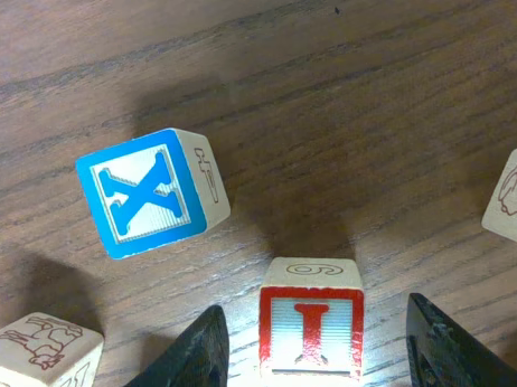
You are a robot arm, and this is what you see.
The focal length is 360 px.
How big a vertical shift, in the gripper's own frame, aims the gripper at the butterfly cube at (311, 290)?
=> up: 0.7 centimetres
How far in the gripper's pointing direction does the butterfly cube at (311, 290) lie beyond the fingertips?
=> 0.9 centimetres
